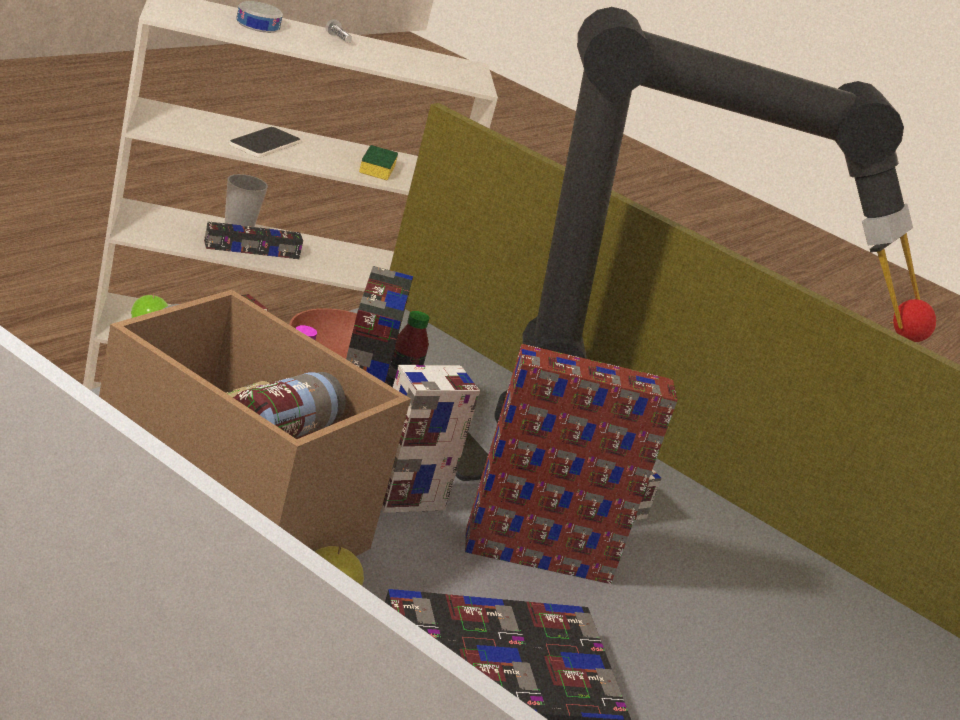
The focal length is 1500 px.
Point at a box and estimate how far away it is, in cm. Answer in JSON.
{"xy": [430, 436], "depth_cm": 191.7}
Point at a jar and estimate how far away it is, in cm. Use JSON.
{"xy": [298, 402], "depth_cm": 173.1}
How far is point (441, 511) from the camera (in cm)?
199.0
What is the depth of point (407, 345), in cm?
217.0
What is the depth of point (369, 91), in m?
6.35
